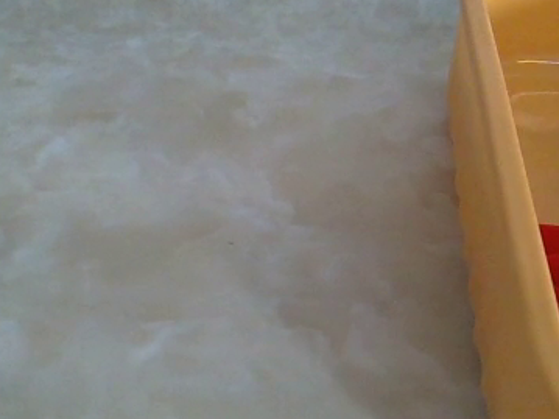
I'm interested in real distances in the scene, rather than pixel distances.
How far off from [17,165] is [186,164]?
6.8 cm

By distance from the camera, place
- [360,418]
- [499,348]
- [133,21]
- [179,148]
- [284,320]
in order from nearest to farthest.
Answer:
[499,348] < [360,418] < [284,320] < [179,148] < [133,21]

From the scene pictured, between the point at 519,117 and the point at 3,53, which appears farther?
the point at 3,53

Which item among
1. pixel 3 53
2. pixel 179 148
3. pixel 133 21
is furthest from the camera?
pixel 133 21

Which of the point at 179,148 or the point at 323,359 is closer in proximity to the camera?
the point at 323,359

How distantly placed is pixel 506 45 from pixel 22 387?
8.46 inches

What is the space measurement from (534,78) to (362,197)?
9.1 centimetres

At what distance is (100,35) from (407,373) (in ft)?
0.747

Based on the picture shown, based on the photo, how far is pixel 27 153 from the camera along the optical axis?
0.790ft

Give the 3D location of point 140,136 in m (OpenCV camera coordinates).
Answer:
(-0.057, -0.030, 0.250)

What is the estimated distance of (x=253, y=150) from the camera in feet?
0.805

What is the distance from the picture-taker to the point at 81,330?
181mm

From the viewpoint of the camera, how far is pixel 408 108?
0.267 meters

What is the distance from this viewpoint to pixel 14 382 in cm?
16.7

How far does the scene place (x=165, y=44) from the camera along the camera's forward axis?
30.1cm

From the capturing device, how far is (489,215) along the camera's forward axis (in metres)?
0.152

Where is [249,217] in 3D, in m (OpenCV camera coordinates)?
(-0.011, 0.003, 0.219)

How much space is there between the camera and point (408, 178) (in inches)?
9.25

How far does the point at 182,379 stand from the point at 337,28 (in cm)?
20.4

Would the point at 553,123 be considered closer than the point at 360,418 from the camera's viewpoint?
No

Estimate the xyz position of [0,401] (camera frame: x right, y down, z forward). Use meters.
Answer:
(-0.079, 0.055, 0.162)

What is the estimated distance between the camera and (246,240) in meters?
0.210

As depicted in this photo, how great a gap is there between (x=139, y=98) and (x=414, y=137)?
11.8cm
